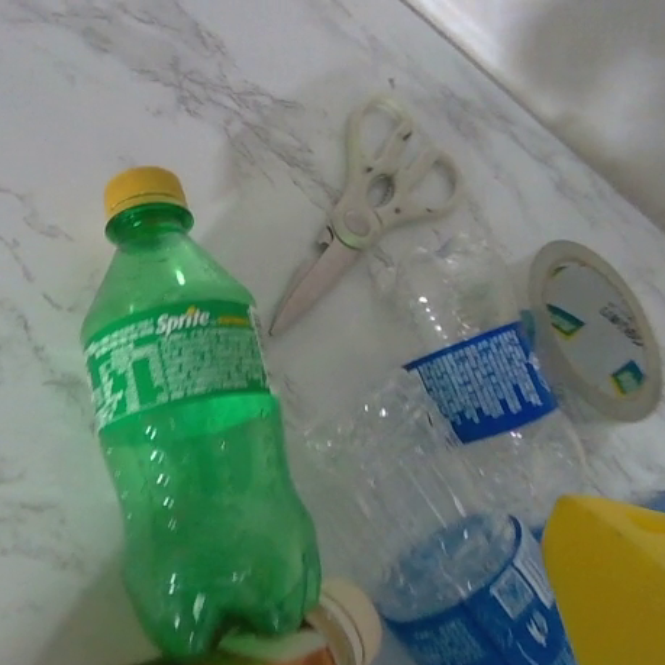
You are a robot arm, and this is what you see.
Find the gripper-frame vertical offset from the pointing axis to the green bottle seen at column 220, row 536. Down by 5.3 cm.
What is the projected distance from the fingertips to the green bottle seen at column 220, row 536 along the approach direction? 4.4 cm.
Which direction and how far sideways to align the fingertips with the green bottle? Left by 1.1 cm.
